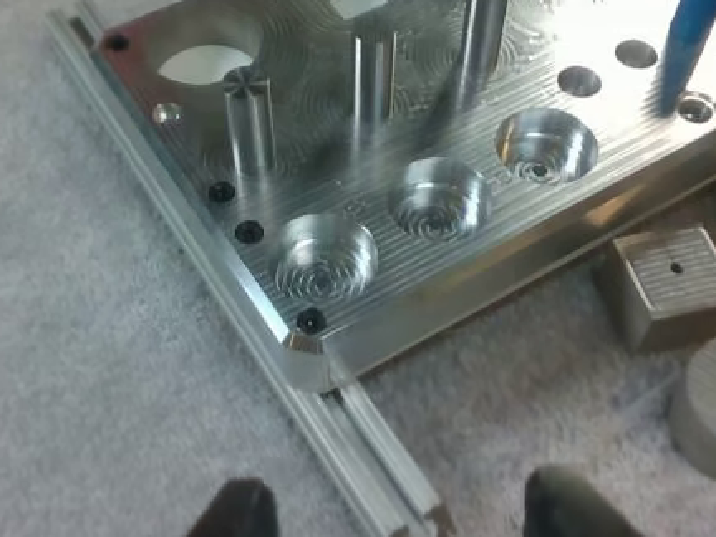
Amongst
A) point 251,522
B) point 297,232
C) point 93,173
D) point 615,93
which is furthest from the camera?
point 93,173

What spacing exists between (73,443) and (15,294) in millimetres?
72

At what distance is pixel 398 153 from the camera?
37.9 cm

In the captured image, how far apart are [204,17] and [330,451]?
0.192 meters

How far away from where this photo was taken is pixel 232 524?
8.0 centimetres

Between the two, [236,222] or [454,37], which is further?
[454,37]

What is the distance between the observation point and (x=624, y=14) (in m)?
0.426

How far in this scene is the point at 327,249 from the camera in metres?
0.357

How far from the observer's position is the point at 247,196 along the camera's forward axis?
36.7cm

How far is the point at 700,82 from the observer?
1.328 ft

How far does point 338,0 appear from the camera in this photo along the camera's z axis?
17.56 inches

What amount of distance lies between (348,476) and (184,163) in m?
0.130

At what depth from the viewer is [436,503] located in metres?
0.336

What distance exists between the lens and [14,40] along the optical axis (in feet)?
1.595

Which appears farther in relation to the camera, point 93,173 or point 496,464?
point 93,173

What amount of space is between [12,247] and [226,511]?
363 millimetres

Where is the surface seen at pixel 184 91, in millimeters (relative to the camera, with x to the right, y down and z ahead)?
(-68, -70, 396)

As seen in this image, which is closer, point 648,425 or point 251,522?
point 251,522

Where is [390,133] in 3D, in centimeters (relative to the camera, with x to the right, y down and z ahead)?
(1.2, -5.2, 38.4)

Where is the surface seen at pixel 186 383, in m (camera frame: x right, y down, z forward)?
(-0.065, 0.044, 0.386)

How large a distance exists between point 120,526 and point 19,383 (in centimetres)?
7.1

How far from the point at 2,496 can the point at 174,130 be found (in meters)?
0.146

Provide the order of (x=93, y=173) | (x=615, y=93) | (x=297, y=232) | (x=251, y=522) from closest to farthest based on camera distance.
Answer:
(x=251, y=522) < (x=297, y=232) < (x=615, y=93) < (x=93, y=173)
